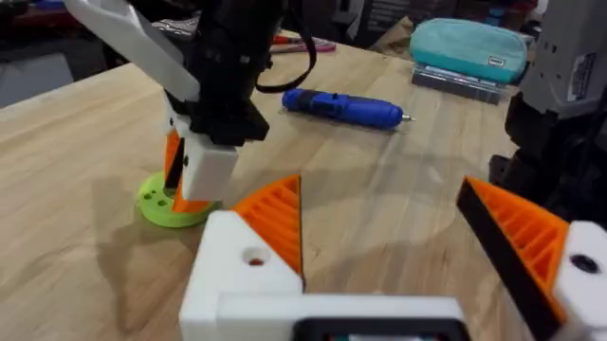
- How long is the screwdriver at column 357, row 110? No need to be exact. Say it as you would aloud.
- Twenty-four centimetres.
- The screwdriver at column 357, row 110 width? No need to be exact. Say it as you would aloud.
- Four centimetres.
- What's nearer the camera in this picture, the teal pouch or the screwdriver at column 357, row 110?
- The screwdriver.
- What's the straight distance from the screwdriver at column 357, row 110 over to the teal pouch at column 475, row 48? No need to be exact. Say it as you would aloud.
- Thirty-five centimetres.
